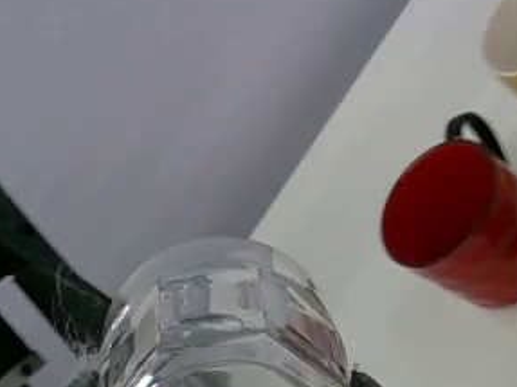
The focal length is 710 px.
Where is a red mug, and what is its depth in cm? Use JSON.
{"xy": [435, 218], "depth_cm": 49.1}
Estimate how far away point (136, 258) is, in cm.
80.8
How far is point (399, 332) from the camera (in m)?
0.541
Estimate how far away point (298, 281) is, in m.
0.150
